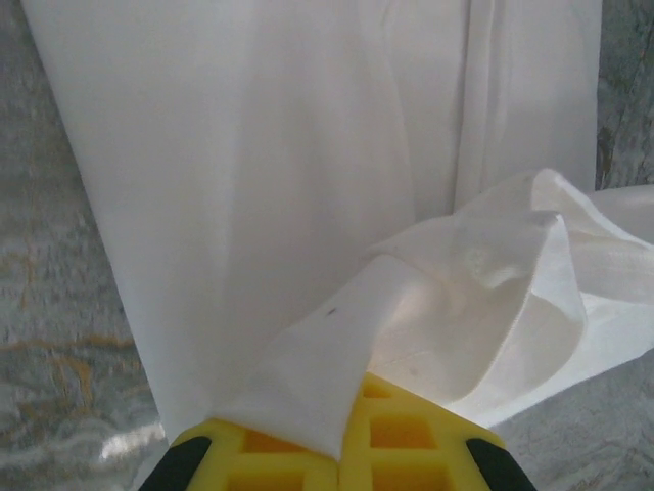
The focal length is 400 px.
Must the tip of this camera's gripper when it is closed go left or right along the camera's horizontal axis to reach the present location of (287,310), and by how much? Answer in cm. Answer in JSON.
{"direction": "left", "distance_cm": 2.1}

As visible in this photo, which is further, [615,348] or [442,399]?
[615,348]

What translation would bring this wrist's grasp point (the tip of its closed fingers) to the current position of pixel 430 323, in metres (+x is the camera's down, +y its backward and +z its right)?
(-0.015, -0.012, 0.024)

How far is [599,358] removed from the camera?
151 millimetres

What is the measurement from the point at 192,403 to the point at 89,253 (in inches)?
2.91

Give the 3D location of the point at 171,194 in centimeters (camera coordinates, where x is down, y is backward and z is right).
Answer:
(-2.0, -15.3, -6.1)

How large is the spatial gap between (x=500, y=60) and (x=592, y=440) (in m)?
0.307

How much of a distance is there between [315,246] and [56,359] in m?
0.108

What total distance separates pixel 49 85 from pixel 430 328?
0.142 metres

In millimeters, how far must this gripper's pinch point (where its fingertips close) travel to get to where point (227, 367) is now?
93

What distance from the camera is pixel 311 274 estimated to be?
0.600 feet

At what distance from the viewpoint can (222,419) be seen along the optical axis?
69 mm

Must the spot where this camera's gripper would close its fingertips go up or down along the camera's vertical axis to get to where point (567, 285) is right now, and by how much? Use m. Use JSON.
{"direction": "up", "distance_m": 0.024}

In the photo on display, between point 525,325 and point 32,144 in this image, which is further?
point 32,144

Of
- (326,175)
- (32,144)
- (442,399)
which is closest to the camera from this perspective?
(442,399)

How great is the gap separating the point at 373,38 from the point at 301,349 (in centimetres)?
15.4

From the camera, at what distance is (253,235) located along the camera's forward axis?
16.9 cm

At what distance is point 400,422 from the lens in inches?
2.78

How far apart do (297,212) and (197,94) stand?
6.1cm

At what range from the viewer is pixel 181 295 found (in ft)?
0.523

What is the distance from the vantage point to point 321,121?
17.5cm

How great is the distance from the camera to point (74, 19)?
0.429 feet

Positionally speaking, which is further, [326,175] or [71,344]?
[326,175]

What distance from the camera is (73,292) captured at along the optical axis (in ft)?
0.469

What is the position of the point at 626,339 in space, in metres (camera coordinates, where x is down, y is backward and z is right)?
(0.037, -0.156, 0.116)

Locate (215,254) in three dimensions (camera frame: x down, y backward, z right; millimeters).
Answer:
(3, -163, -48)

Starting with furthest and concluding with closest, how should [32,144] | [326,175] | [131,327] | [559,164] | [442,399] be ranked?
[559,164] → [326,175] → [131,327] → [32,144] → [442,399]
